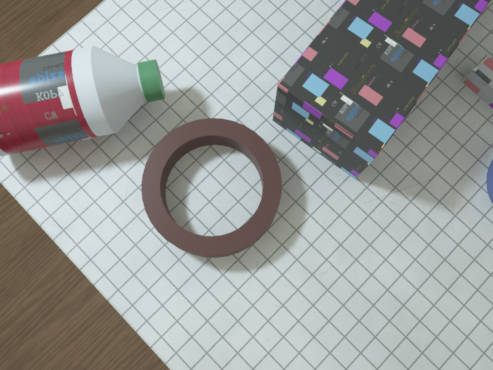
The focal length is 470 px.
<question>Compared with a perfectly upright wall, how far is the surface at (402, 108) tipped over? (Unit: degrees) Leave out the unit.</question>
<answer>90</answer>
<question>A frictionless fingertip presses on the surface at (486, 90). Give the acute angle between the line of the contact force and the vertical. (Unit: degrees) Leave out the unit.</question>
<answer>90</answer>
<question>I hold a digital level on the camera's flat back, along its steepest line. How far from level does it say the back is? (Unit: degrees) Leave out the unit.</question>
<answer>13</answer>
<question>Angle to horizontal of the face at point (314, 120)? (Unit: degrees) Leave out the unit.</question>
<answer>90</answer>
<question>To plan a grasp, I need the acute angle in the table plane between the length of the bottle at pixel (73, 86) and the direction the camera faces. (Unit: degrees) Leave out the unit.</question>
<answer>79</answer>
